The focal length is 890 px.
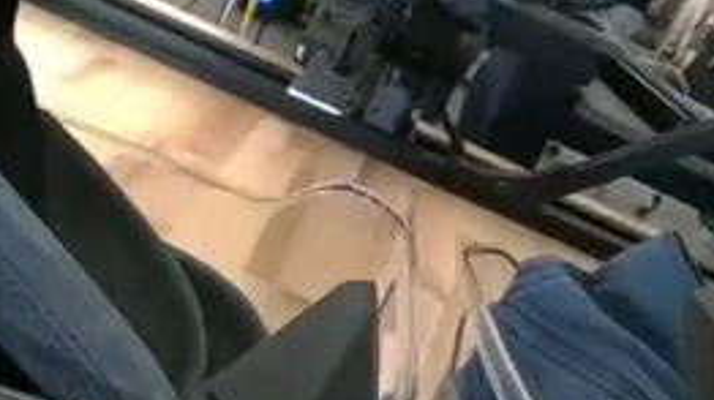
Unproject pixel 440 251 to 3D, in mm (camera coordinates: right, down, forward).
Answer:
(62, 37, 642)

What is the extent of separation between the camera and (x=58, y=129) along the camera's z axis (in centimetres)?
35.2

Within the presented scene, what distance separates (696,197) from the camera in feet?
2.538

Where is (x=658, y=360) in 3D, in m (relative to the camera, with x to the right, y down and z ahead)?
(0.118, 0.063, 0.335)

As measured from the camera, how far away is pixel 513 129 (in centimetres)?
83.5

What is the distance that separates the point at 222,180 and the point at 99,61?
17.9 centimetres

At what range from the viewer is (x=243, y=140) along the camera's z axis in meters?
0.683

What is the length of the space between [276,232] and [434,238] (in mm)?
142

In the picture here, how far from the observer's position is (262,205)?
593 millimetres

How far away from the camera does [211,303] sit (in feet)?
1.177

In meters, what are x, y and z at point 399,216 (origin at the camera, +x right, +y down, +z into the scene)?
(0.034, 0.012, 0.668)

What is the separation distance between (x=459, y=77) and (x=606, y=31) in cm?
17.7

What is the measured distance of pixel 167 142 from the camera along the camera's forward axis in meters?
0.622

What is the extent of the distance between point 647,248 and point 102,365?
230mm

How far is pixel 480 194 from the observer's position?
0.758 m

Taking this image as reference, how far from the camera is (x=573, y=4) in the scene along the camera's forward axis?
1.908 feet

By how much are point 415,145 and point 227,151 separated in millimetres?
184

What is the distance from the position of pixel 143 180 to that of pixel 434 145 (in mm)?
297
